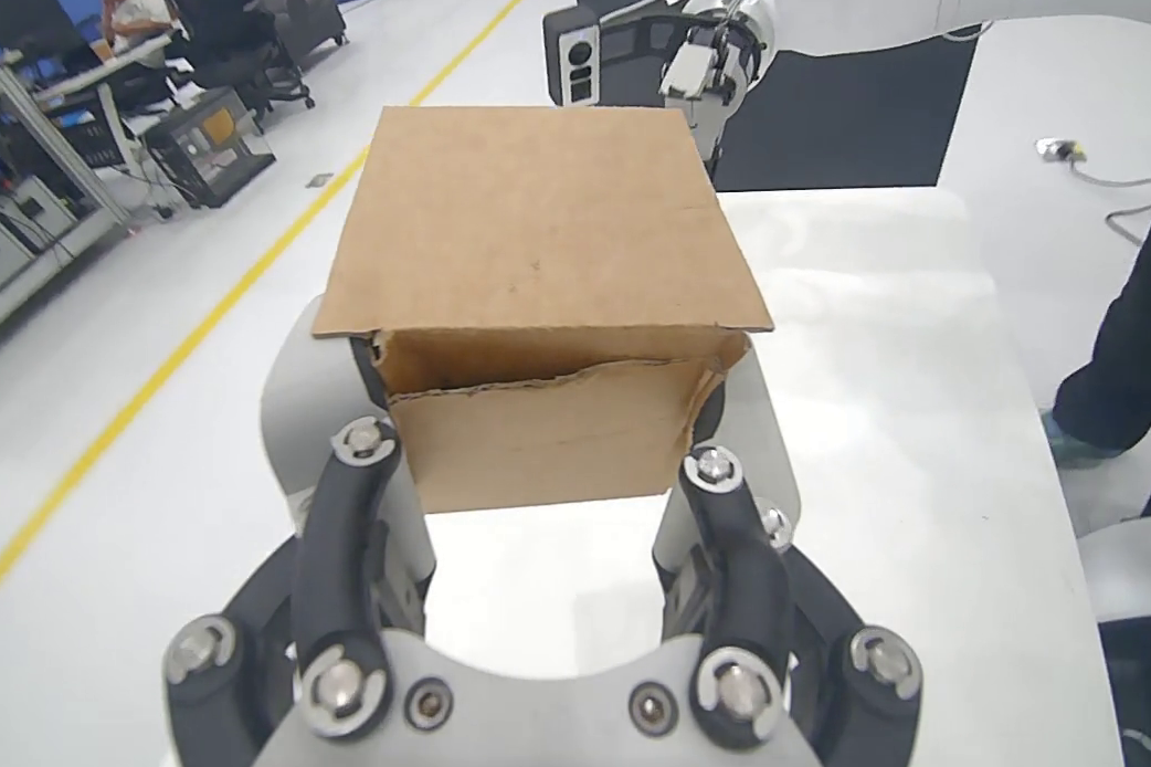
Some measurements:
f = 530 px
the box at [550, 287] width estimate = 8 centimetres
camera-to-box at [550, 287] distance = 10 centimetres
